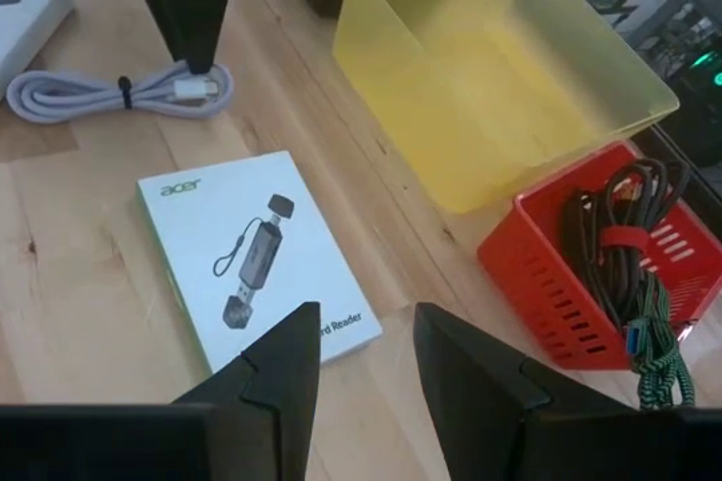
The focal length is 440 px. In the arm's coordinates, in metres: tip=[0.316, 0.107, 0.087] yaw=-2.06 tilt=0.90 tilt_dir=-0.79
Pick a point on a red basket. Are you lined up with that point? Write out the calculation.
Red basket: at (559, 311)
Going straight down, the gripper lands at: (266, 386)
Error right in the picture ≈ 0.156 m
Error up in the picture ≈ 0.045 m
Picture right, in the arm's axes = (cos(yaw), sin(yaw)) = (cos(-2.06), sin(-2.06)) = (-0.470, -0.883)
Picture up, in the arm's axes = (-sin(yaw), cos(yaw)) = (0.883, -0.470)
Move = error right × picture right + error up × picture up = 0.156 × (-0.470, -0.883) + 0.045 × (0.883, -0.470) = (-0.034, -0.159) m
Goal = tip + move = (0.316, 0.107) + (-0.034, -0.159) = (0.282, -0.052) m
Distance to move = √((-0.034)² + (-0.159)²) = 0.163 m
Lined up (within 0.02 m)? 0.163 ≥ 0.02, so no
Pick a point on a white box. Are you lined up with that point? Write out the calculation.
White box: at (286, 271)
Going straight down, the gripper lands at: (266, 386)
Error right in the picture ≈ 0.002 m
Error up in the picture ≈ 0.051 m
Picture right, in the arm's axes = (cos(yaw), sin(yaw)) = (cos(-2.06), sin(-2.06)) = (-0.470, -0.883)
Picture up, in the arm's axes = (-sin(yaw), cos(yaw)) = (0.883, -0.470)
Move = error right × picture right + error up × picture up = 0.002 × (-0.470, -0.883) + 0.051 × (0.883, -0.470) = (0.044, -0.026) m
Goal = tip + move = (0.316, 0.107) + (0.044, -0.026) = (0.360, 0.081) m
Distance to move = √(0.044² + (-0.026)²) = 0.051 m
Lined up (within 0.02 m)? 0.051 ≥ 0.02, so no
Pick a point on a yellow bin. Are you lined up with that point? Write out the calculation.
Yellow bin: at (503, 84)
Going straight down, the gripper lands at: (266, 386)
Error right in the picture ≈ 0.208 m
Error up in the picture ≈ 0.286 m
Picture right, in the arm's axes = (cos(yaw), sin(yaw)) = (cos(-2.06), sin(-2.06)) = (-0.470, -0.883)
Picture up, in the arm's axes = (-sin(yaw), cos(yaw)) = (0.883, -0.470)
Move = error right × picture right + error up × picture up = 0.208 × (-0.470, -0.883) + 0.286 × (0.883, -0.470) = (0.155, -0.318) m
Goal = tip + move = (0.316, 0.107) + (0.155, -0.318) = (0.471, -0.211) m
Distance to move = √(0.155² + (-0.318)²) = 0.354 m
Lined up (within 0.02 m)? 0.354 ≥ 0.02, so no
